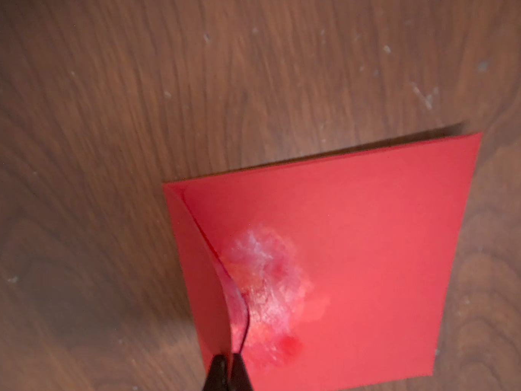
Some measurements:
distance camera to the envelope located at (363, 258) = 104 millimetres
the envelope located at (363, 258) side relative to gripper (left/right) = right
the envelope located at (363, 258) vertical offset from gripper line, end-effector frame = up 27 millimetres
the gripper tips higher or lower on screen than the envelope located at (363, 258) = lower
